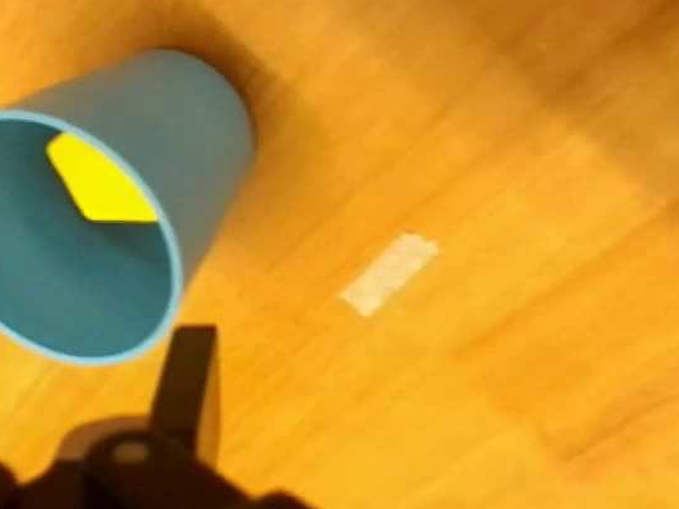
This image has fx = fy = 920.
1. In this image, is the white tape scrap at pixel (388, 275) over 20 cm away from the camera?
yes
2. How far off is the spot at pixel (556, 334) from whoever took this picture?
31.8 cm
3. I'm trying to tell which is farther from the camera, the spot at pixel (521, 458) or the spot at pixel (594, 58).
the spot at pixel (521, 458)
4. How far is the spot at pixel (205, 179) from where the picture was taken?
25.8 cm
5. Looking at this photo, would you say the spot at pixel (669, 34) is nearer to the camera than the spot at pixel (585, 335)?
yes
